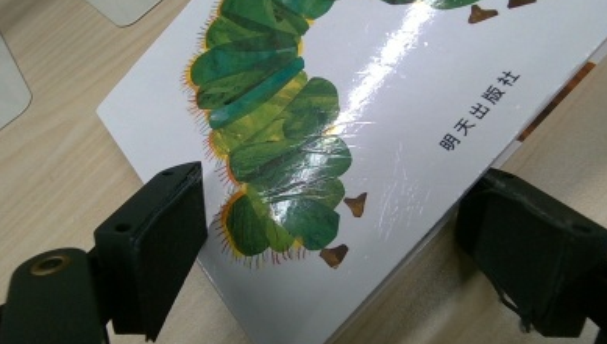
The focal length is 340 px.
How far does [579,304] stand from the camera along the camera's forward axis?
62 mm

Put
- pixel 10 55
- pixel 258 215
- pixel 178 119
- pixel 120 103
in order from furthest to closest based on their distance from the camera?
pixel 10 55, pixel 120 103, pixel 178 119, pixel 258 215

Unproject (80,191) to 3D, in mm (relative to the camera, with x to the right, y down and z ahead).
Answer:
(-95, 8, 143)

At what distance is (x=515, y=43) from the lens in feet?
0.275

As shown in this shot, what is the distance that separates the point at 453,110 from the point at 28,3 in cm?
28.3

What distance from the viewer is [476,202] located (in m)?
0.082

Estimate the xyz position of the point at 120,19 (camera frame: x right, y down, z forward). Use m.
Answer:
(-0.105, -0.088, 0.191)

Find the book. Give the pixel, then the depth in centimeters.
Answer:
[347,111], 9.2 centimeters

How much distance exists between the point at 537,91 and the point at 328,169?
0.054m

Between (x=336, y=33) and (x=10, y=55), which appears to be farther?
(x=10, y=55)

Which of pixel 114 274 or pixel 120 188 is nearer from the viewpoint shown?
pixel 114 274

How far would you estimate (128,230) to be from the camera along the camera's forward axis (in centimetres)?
6.1

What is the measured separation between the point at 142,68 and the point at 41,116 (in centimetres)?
7.9

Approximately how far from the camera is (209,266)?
3.72 inches

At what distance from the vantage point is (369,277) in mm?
80

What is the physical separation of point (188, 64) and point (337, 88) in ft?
0.195

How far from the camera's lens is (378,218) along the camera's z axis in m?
0.082

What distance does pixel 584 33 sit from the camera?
80 mm
